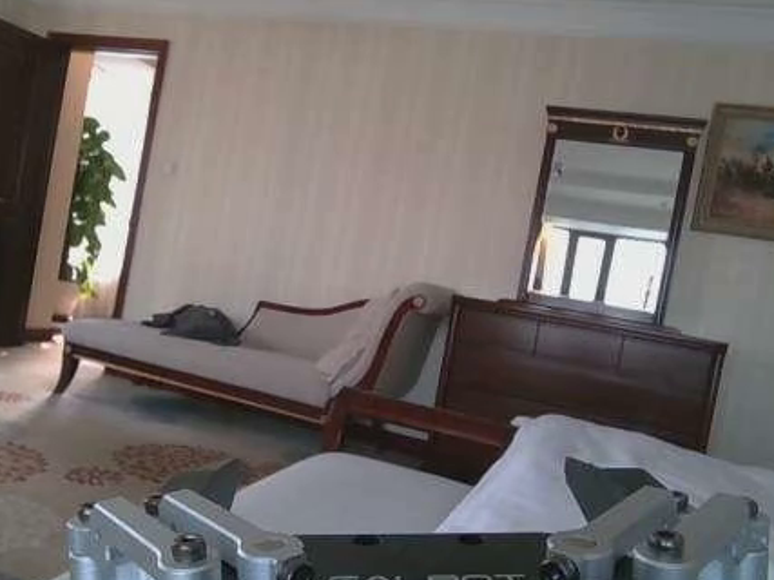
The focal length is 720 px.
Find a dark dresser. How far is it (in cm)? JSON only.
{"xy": [517, 357], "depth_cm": 320.6}
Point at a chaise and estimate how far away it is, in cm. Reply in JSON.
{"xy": [299, 372], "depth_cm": 333.3}
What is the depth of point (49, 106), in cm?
464.0
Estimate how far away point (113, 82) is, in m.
4.983
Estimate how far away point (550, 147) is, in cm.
357.2
